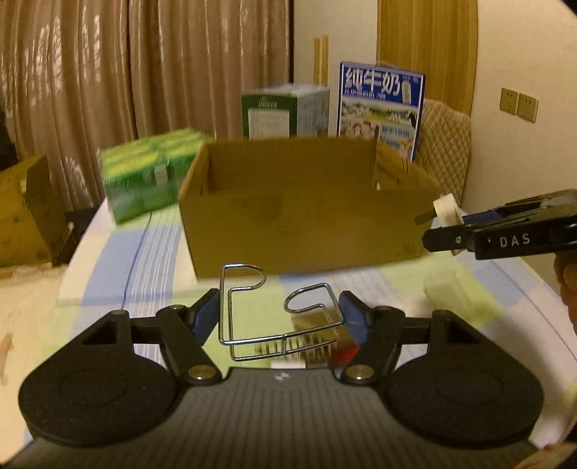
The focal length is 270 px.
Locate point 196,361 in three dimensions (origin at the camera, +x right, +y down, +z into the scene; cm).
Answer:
(-2.3, 3.6, 6.4)

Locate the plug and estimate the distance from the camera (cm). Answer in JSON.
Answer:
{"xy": [447, 213], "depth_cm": 19.0}

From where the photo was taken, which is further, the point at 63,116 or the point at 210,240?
the point at 63,116

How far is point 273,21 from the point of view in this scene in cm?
115.4

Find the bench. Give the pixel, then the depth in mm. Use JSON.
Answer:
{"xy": [144, 252], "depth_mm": 395}

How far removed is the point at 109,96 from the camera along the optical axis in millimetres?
1116

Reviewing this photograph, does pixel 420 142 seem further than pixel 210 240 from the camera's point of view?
Yes

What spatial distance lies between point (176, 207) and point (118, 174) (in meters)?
0.138

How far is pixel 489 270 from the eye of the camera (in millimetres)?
354

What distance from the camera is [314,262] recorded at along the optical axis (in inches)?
13.85

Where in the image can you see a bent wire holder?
[284,336]

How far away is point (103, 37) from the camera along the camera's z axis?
91.1 cm

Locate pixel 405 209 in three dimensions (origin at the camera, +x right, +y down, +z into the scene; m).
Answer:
(0.159, -0.026, 0.322)

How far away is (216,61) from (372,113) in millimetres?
999

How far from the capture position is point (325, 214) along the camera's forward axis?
30.8cm

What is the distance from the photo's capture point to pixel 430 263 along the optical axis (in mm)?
378

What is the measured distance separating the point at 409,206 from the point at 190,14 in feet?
4.799

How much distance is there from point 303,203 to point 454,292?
25.5 centimetres

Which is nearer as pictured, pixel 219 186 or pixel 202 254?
pixel 202 254

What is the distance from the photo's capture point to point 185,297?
12.79 inches
